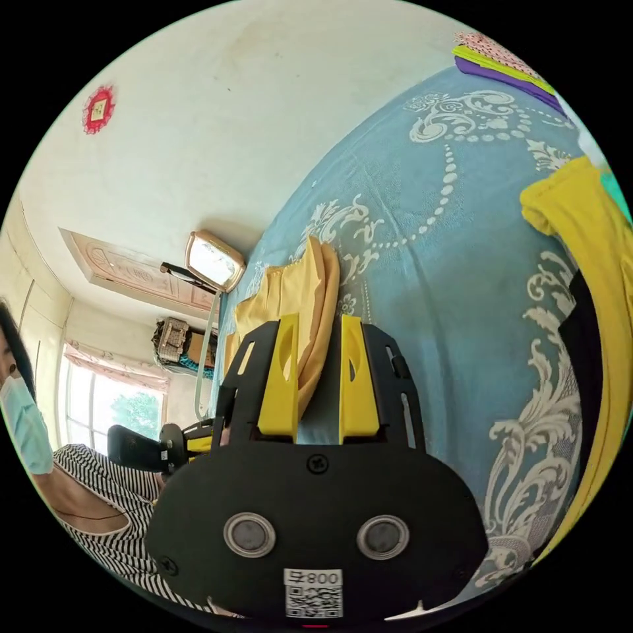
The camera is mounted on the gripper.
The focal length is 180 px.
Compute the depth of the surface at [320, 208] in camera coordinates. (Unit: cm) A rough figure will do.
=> 39 centimeters
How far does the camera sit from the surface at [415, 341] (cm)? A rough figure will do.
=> 15 centimeters
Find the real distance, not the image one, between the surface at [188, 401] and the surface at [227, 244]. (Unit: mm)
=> 2693 millimeters
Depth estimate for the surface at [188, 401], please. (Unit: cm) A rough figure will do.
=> 233 centimeters
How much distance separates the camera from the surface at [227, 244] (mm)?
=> 893 millimeters
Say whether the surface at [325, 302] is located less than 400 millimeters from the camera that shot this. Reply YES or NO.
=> YES
